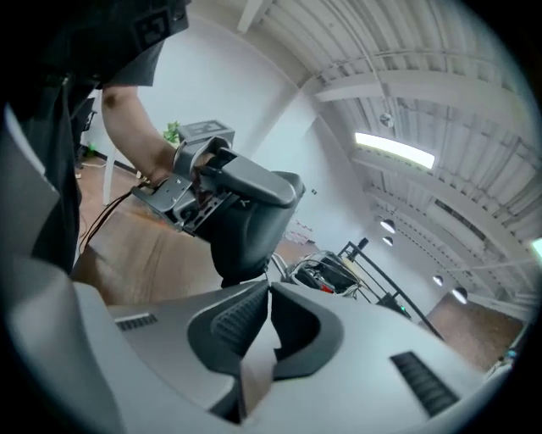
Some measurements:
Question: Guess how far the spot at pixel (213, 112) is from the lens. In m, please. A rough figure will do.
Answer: about 1.59 meters

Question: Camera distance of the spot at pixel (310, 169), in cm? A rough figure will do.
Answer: about 278 centimeters

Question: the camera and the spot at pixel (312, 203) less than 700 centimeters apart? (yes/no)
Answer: yes

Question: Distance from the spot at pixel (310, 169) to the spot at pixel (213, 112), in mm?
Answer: about 2238 millimeters

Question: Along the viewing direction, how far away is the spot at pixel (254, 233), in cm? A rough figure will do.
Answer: about 14 centimeters

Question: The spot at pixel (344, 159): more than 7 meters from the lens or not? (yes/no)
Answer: no

